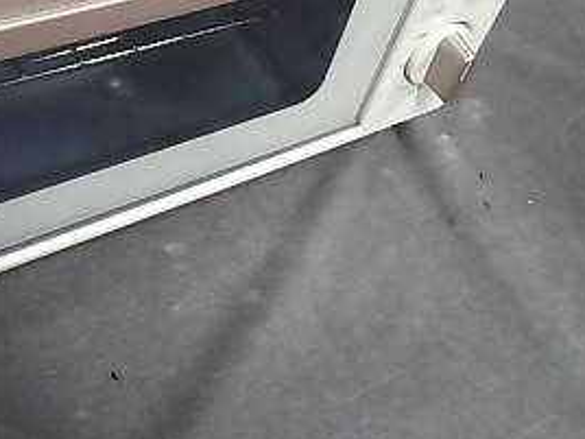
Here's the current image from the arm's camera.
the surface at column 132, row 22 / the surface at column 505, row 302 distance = 0.27 metres
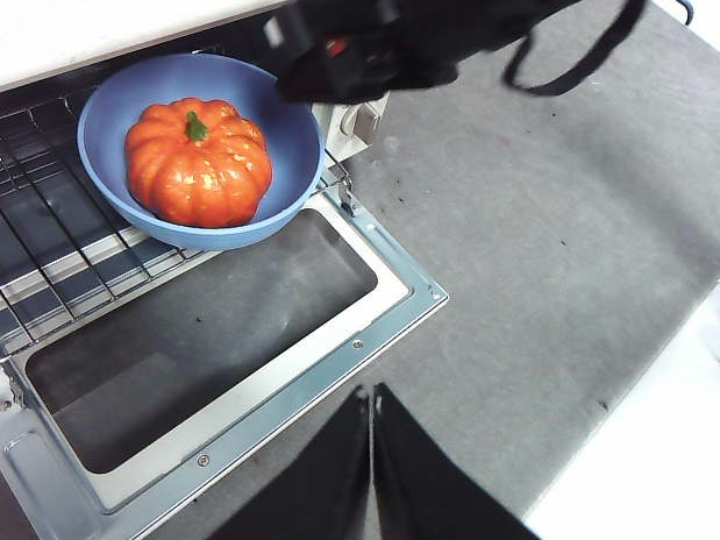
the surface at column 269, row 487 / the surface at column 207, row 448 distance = 0.26 metres
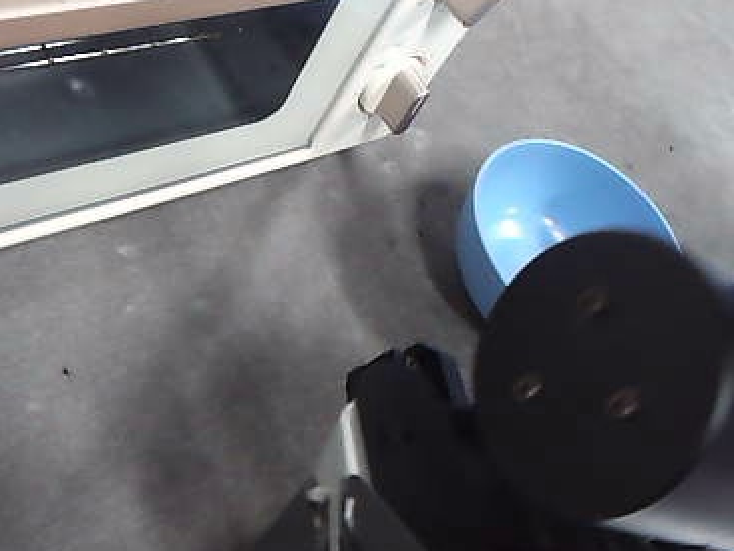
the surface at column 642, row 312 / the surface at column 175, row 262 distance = 0.29 metres
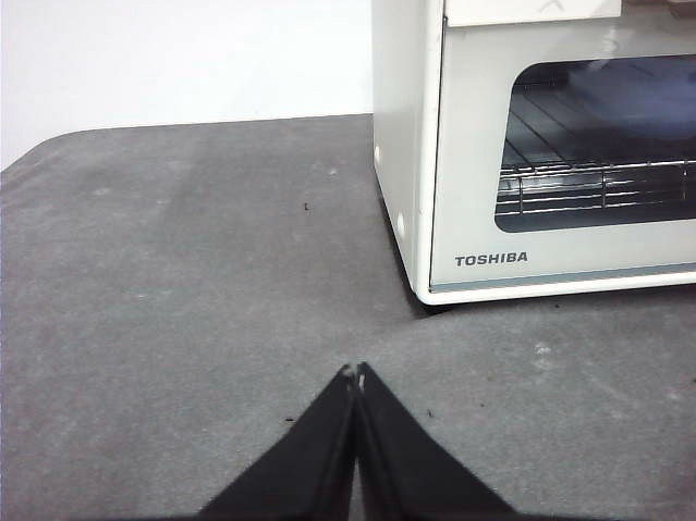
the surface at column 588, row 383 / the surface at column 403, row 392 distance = 0.10 metres
